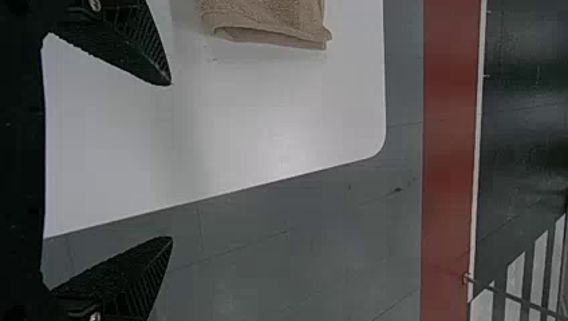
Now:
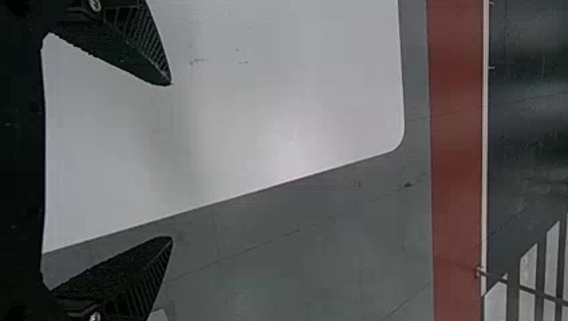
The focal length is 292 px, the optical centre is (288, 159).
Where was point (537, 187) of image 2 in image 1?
[527, 197]
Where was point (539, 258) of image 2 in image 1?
[526, 267]
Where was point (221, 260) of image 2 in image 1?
[206, 258]
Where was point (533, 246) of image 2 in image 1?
[521, 254]
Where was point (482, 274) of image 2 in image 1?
[470, 281]
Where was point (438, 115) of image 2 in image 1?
[432, 121]
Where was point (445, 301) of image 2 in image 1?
[431, 307]
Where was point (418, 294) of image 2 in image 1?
[405, 299]
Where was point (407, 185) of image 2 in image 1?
[398, 190]
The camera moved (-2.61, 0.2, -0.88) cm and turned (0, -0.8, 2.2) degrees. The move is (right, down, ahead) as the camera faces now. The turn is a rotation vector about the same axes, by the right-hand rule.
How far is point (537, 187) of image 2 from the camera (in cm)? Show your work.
Match in image 1: (527, 197)
Lens distortion: small
Without the rotation = (527, 197) rotated by (0, 0.8, -2.2) degrees = (535, 188)
Disparity in x = 535 - 537 = -2 px, too small to triangulate
Estimated depth ≈ 340.8 cm
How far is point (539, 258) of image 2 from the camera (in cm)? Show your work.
Match in image 1: (526, 267)
Lens distortion: small
Without the rotation = (526, 267) rotated by (0, 0.8, -2.2) degrees = (537, 259)
Disparity in x = 537 - 539 = -2 px, too small to triangulate
Estimated depth ≈ 357.6 cm
